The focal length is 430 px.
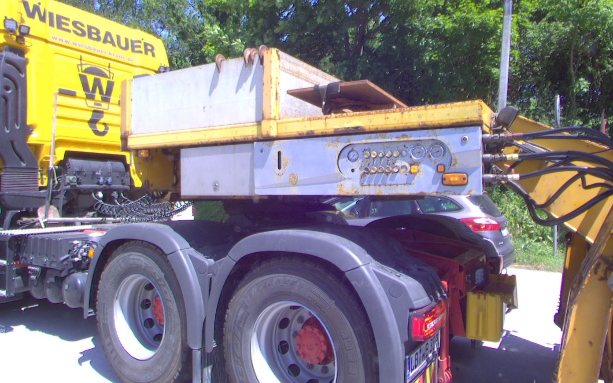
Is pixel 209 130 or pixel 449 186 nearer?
pixel 449 186

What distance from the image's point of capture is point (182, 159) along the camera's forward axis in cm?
312

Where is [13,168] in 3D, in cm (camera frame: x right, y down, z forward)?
(-316, -24, 472)

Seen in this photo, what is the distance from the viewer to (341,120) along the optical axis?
218 cm

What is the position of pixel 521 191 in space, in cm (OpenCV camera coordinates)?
(106, 0, 211)

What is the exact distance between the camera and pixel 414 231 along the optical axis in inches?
146

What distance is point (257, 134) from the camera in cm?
245

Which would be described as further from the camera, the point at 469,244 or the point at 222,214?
the point at 469,244

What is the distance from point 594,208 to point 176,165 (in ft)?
9.31

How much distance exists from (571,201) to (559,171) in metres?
0.28

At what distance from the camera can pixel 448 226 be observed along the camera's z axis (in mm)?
3748

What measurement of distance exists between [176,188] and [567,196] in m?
2.71

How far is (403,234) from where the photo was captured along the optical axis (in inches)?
147

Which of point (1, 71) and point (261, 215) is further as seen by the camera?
point (1, 71)

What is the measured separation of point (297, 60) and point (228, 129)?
568mm

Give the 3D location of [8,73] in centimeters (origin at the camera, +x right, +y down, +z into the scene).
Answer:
(-318, -121, 466)

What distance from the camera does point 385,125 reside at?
6.84 ft

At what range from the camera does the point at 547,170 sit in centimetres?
219

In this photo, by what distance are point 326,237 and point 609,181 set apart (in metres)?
2.58

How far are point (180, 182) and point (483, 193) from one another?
7.96 ft

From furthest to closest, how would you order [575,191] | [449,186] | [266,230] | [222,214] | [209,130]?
[266,230]
[222,214]
[209,130]
[575,191]
[449,186]

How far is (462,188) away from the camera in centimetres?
214

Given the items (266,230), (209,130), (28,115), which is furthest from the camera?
(28,115)
